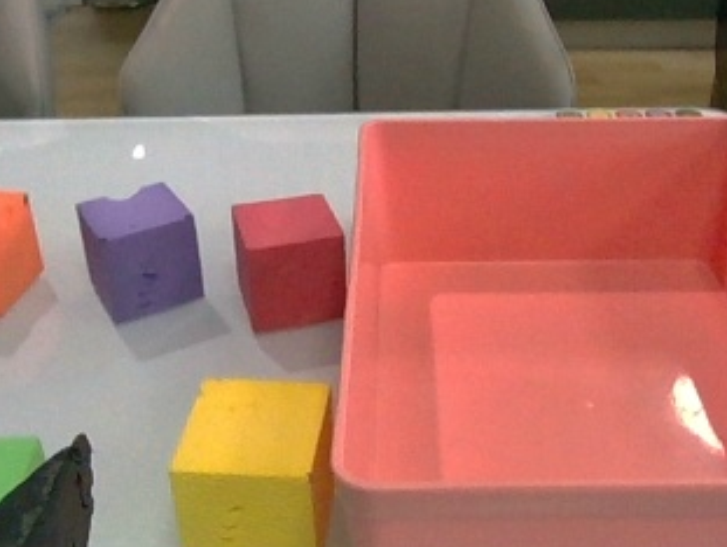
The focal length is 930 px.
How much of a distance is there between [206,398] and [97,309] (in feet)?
0.70

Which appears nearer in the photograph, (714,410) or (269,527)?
(269,527)

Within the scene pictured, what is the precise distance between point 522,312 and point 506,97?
466 mm

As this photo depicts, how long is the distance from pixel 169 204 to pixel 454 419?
22.7cm

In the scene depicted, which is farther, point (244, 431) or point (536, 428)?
point (536, 428)

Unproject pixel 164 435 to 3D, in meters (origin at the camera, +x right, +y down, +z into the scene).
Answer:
(-0.106, 0.087, 0.501)

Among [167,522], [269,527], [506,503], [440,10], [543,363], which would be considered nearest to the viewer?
[506,503]

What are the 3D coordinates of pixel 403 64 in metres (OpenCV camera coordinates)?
(0.046, -0.240, 1.062)

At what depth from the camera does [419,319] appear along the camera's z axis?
0.58 m

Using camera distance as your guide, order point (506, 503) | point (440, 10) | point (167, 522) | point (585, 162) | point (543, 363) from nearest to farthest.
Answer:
point (506, 503), point (167, 522), point (543, 363), point (585, 162), point (440, 10)

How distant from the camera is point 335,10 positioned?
3.494 feet

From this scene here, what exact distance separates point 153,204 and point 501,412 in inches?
9.97

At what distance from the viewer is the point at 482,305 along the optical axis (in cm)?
59.5

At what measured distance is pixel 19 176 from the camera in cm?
78.9

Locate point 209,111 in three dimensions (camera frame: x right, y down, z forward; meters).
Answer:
(-0.170, -0.179, 1.022)

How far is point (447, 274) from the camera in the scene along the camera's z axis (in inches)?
24.63

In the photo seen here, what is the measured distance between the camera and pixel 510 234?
62.8cm

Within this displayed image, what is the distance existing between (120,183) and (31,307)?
0.615 ft

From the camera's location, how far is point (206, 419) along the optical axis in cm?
40.9

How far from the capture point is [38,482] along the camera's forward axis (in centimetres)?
9.1

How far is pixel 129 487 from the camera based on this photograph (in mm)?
468

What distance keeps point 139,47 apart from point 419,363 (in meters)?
0.57
